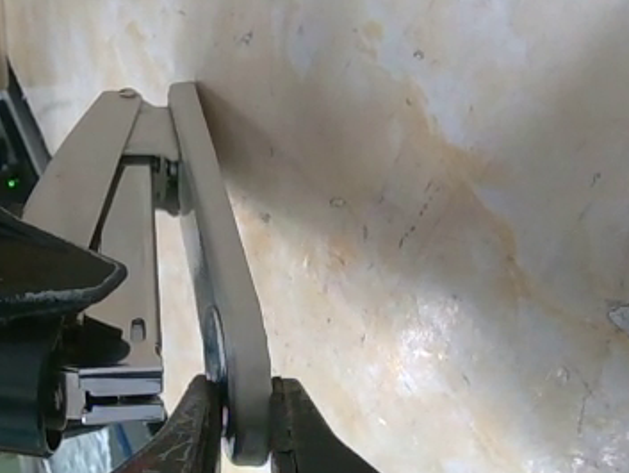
Q1. depth from camera for the spot at pixel column 496, row 22
No need to be exact.
A1. The spot at pixel column 496, row 22 sits about 13 cm away.

Q2. Measure the spot at pixel column 193, row 432 to the spot at pixel column 583, row 313, straight line. No need to be exact.
A2. Close to 7 cm.

Q3. How far from the camera would you say the spot at pixel column 405, row 74 is? No need to be exact.
A3. Estimated at 15 cm.

